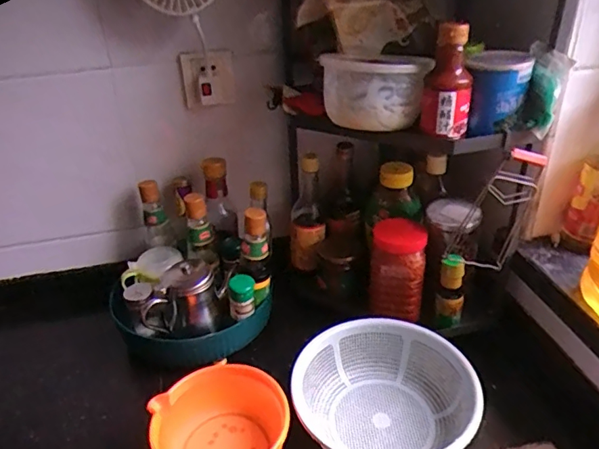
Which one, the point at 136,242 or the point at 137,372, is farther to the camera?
the point at 136,242

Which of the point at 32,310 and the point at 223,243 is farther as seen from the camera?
the point at 32,310

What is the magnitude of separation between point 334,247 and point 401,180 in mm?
177

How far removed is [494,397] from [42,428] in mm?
678

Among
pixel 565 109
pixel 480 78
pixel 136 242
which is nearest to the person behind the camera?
pixel 480 78

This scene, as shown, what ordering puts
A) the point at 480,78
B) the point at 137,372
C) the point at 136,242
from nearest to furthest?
the point at 480,78 → the point at 137,372 → the point at 136,242

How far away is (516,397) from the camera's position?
74.5 cm

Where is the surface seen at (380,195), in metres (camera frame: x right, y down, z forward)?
(0.135, -0.048, 0.838)

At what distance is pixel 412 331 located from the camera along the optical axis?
758 millimetres

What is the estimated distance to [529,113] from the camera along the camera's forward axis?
64.4 cm

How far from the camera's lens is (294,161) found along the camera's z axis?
3.030 ft

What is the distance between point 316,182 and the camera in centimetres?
87.6

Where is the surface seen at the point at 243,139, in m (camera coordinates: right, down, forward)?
(-0.134, -0.202, 1.190)

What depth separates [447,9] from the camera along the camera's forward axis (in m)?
0.794

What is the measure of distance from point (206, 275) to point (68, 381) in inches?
12.26

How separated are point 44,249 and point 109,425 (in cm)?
39.6

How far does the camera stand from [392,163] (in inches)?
32.55

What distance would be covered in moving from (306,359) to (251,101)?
0.557 meters

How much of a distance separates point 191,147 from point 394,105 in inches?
23.82

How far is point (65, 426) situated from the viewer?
732mm

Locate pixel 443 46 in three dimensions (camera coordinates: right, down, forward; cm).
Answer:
(17.4, -21.4, 60.5)

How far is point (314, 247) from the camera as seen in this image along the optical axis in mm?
934

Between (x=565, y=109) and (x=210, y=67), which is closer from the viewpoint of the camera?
(x=565, y=109)
